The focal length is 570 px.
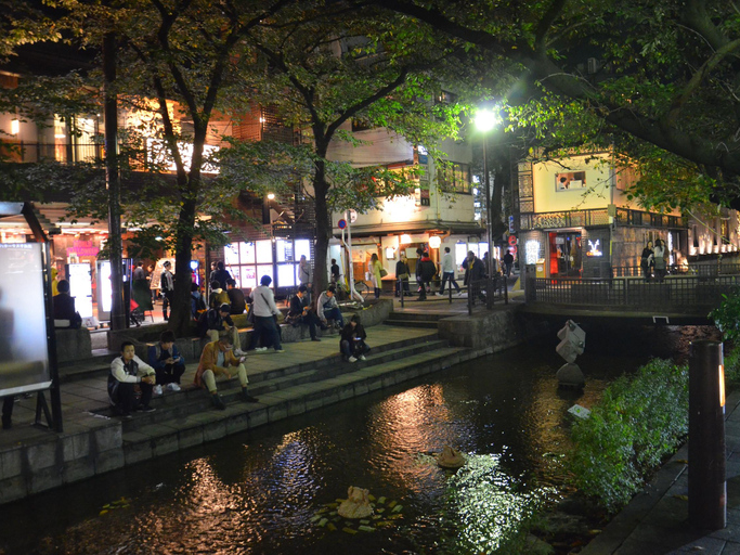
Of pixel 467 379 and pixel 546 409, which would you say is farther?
pixel 467 379

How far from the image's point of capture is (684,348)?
17.8 m

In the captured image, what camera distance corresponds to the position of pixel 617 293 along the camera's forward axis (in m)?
17.6

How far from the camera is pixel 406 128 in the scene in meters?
20.8

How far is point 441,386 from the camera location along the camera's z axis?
13.6 m

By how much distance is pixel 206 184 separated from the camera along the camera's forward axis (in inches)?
568

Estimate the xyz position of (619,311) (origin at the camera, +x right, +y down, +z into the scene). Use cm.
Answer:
(771, 106, 1755)

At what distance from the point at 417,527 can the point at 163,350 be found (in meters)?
6.15

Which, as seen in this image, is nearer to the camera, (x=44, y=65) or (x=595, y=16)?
(x=595, y=16)

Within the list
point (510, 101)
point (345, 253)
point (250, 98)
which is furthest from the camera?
point (345, 253)

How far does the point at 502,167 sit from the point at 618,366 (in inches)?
898

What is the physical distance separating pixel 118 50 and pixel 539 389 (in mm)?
13629

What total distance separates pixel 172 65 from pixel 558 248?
28.6m

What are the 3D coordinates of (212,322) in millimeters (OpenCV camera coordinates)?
(-4082, 1169, 14668)

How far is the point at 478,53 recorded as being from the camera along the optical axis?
14980 millimetres

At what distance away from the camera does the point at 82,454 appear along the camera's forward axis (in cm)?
788

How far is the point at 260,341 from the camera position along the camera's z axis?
14583 millimetres

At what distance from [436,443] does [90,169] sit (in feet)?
32.2

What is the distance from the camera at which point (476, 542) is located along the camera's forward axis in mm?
5566

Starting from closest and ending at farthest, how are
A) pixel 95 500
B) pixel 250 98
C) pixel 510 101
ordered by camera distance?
1. pixel 95 500
2. pixel 250 98
3. pixel 510 101

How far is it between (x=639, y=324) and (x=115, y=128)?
53.4ft

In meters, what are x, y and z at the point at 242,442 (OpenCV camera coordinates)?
(-2.14, 2.77, 9.47)

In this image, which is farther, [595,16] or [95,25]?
[95,25]
